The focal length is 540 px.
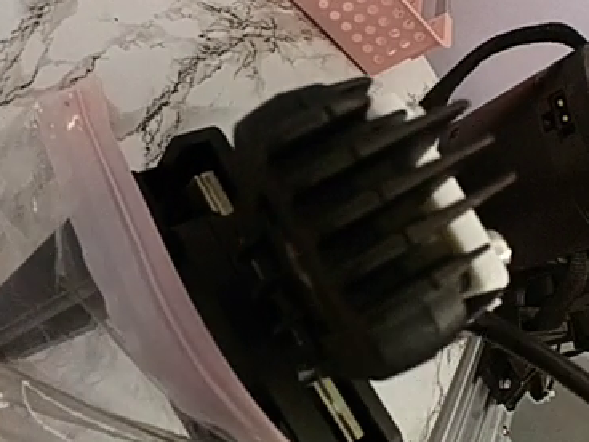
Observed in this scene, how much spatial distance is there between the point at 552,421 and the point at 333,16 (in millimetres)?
506

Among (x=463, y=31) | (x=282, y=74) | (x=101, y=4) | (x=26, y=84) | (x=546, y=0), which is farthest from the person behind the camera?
(x=463, y=31)

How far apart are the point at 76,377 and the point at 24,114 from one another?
0.450 ft

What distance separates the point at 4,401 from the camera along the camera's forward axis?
187 millimetres

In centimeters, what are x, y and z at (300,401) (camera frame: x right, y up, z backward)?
(0.1, -4.3, -12.6)

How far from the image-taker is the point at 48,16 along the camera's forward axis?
28.1 centimetres

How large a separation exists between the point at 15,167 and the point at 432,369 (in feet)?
1.133

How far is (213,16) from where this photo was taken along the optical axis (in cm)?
37.8

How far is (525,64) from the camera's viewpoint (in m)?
0.595

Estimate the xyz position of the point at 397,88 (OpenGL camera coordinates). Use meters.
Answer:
(0.104, 0.136, -0.535)

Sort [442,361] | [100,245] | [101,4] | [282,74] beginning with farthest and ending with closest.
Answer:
[442,361] > [282,74] > [101,4] > [100,245]

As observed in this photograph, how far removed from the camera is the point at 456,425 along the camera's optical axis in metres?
0.421

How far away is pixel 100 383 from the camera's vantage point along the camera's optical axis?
0.211 meters

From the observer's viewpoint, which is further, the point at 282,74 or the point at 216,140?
the point at 282,74

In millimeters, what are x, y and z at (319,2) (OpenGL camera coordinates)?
(19, 189, -443)

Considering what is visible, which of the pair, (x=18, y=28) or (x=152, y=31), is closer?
(x=18, y=28)

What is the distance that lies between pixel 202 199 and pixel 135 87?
7.83 inches

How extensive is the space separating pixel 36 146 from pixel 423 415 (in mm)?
332

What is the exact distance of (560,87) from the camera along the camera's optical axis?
0.132m

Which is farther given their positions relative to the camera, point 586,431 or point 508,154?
point 586,431

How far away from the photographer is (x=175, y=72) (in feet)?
1.104

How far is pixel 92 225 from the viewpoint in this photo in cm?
11.6

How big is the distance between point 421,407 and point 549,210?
0.974 ft
